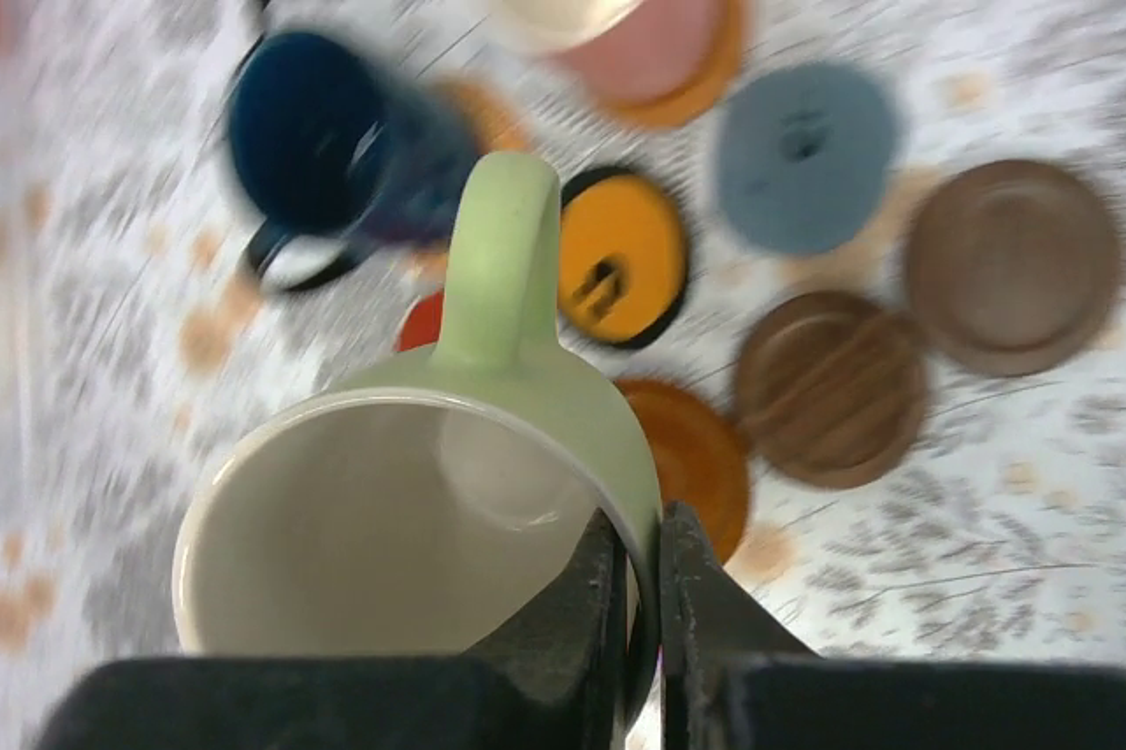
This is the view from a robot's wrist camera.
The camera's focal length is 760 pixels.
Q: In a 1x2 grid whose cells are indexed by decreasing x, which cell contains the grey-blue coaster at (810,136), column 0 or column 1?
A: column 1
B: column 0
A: B
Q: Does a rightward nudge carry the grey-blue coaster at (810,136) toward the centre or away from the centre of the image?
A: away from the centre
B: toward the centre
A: A
